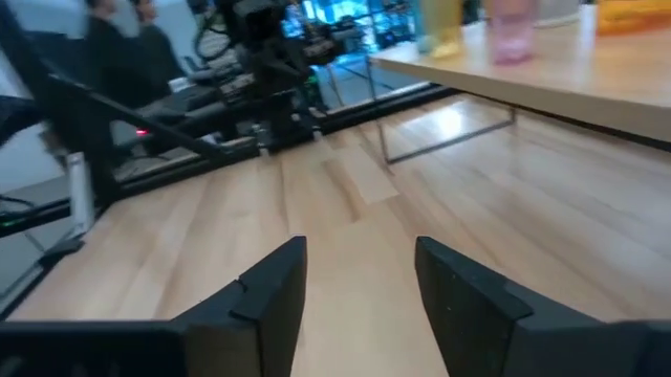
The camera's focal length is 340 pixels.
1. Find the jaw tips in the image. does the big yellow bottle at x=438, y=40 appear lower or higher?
Higher
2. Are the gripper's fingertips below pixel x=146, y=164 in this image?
Yes
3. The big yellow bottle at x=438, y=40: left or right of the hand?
Right
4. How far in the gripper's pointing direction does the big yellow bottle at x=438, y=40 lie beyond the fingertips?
Around 25.1 cm
